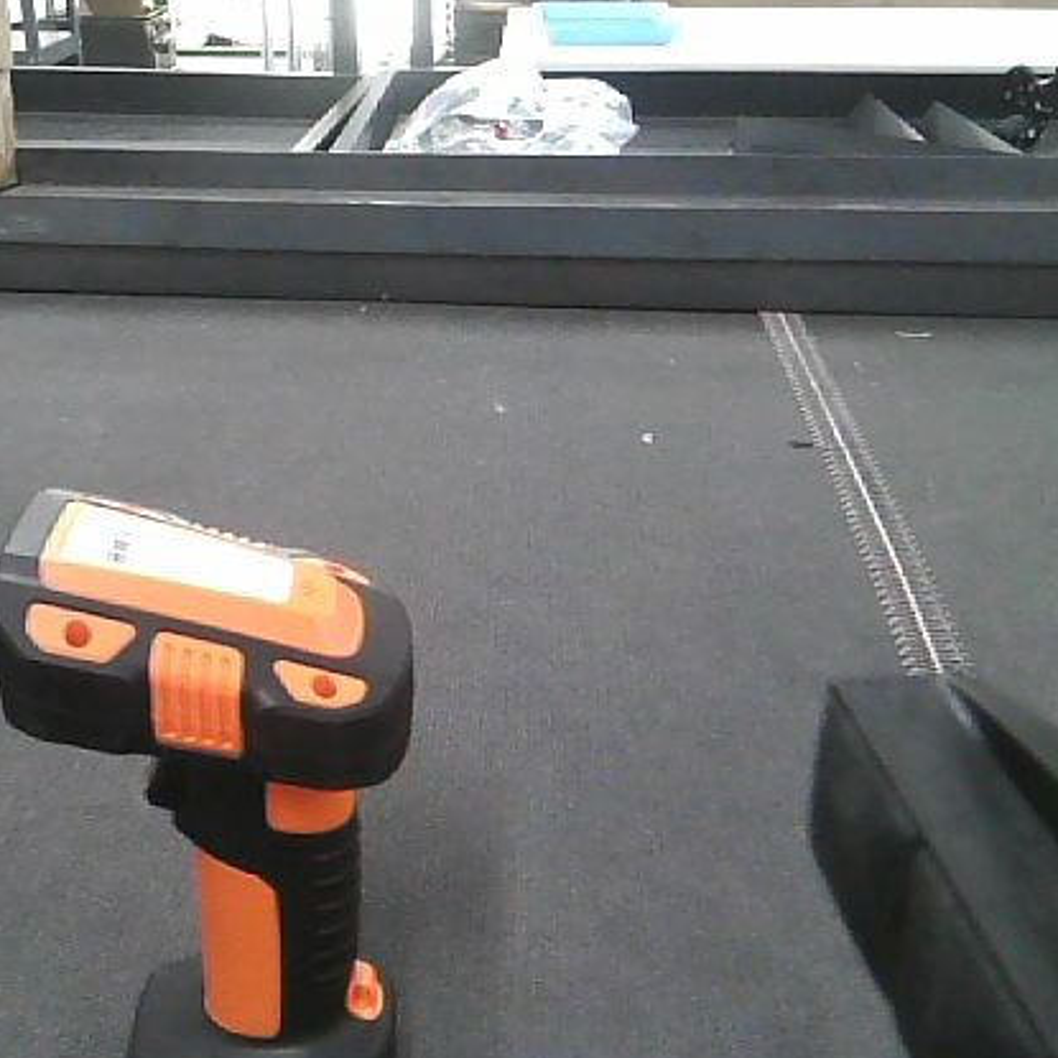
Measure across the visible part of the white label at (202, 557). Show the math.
Actual span ≈ 5.5 cm
Edges: (70, 530), (292, 576)
Apparent span = √((292 - 70)² + (576 - 530)²) = 227 px
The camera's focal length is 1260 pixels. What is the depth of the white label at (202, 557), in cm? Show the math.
Distance from the camera = focal length · actual span / apparent span = 1260 · 5.5 / 227 = 30.5 cm
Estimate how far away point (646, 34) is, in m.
2.19
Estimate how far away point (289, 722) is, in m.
0.29
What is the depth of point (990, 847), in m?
0.09
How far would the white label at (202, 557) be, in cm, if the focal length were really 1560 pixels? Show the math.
Distance from the camera = focal length · actual span / apparent span = 1560 · 5.5 / 227 = 37.8 cm
